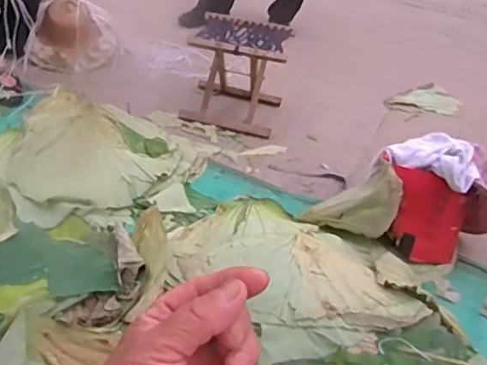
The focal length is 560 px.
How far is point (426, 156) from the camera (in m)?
1.36
